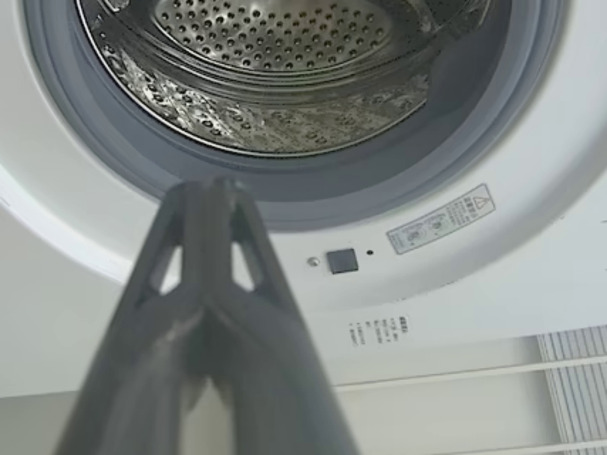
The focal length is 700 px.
1. How far back from the lens is point [159, 114]?
About 21.8 inches from the camera.
2. Give me the depth of point [511, 67].
18.3 inches from the camera.
3. Depth to point [412, 161], please.
The depth is 20.6 inches.
4. how far away is point [196, 124] from the camera in this shot
I'd estimate 22.6 inches.
